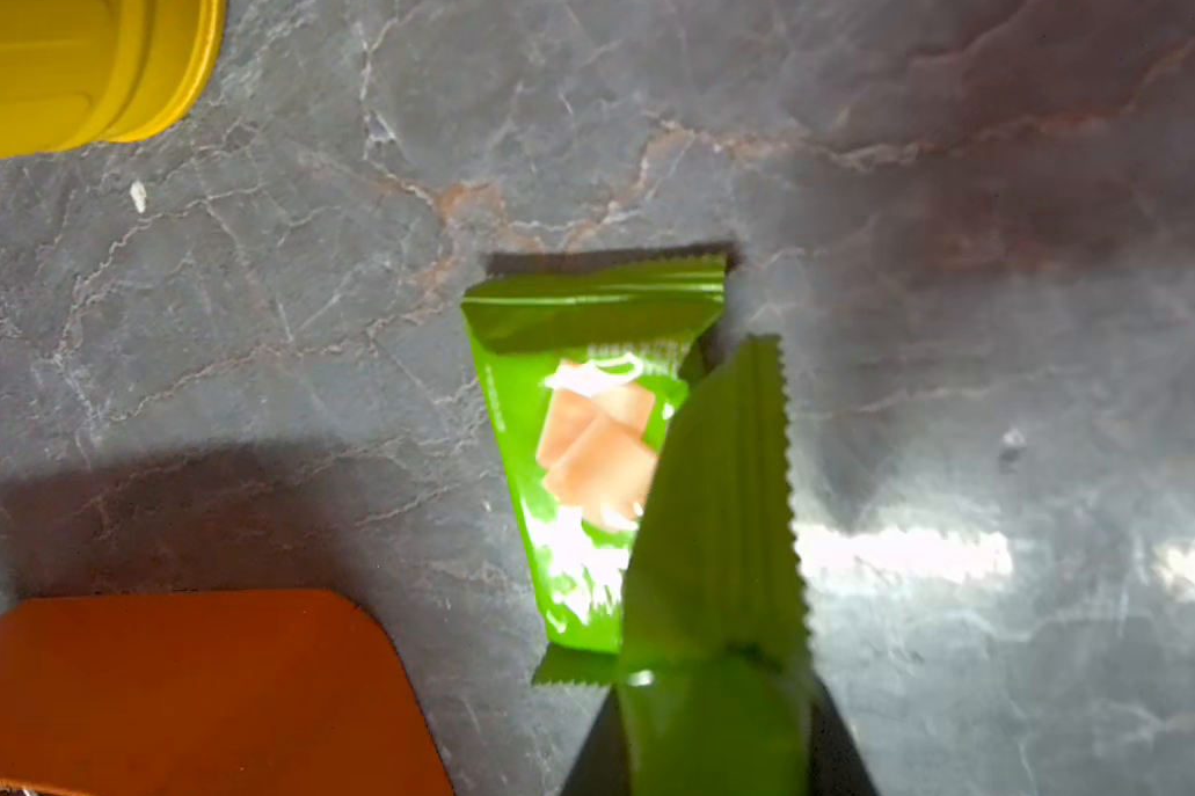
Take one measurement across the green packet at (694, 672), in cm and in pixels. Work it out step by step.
Actual size ≈ 1.7 cm
Edge pixels: (614, 680), (810, 662)
Apparent size = √((810 - 614)² + (680 - 662)²) = 197 px
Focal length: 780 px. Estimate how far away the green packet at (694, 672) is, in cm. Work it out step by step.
Distance from the camera = focal length × actual size / apparent size = 780 × 1.7 / 197 = 6.7 cm
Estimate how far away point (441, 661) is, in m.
0.201
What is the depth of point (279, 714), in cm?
18.0
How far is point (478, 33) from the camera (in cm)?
14.5
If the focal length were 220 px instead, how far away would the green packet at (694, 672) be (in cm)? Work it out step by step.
Distance from the camera = focal length × actual size / apparent size = 220 × 1.7 / 197 = 1.9 cm
